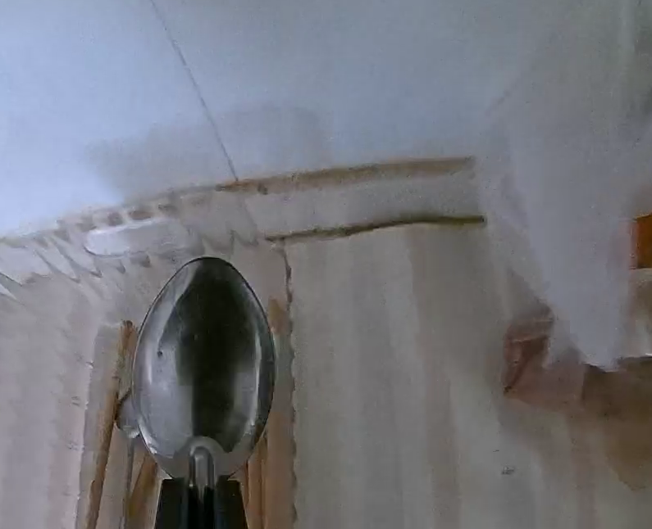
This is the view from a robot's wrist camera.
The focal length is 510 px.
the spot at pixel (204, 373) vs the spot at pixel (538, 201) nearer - the spot at pixel (204, 373)
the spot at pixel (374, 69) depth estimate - 237 millimetres
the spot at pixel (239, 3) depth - 198 millimetres
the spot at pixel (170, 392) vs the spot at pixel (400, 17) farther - the spot at pixel (400, 17)
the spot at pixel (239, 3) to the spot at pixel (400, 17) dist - 71 millimetres
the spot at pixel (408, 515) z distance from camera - 237 millimetres
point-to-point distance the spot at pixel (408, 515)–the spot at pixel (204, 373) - 178 millimetres
